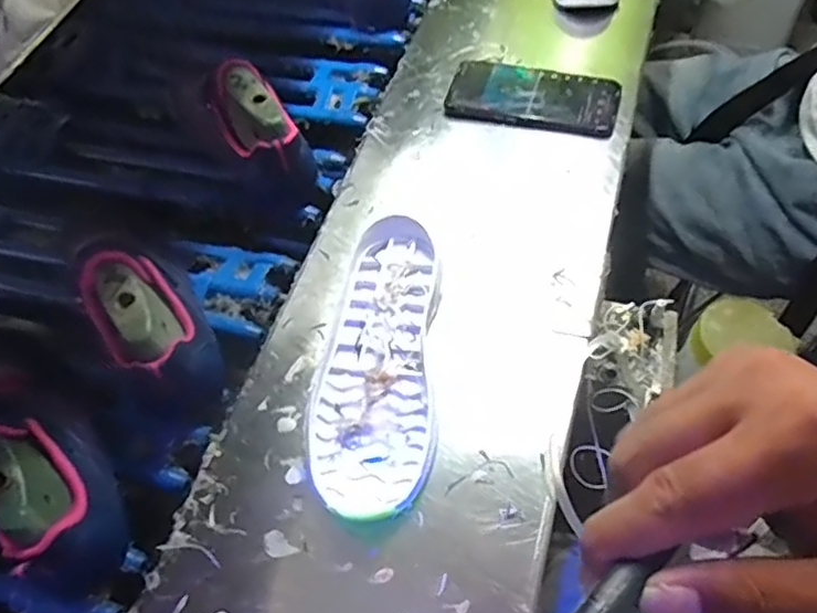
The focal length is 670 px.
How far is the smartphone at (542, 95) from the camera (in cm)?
64.7
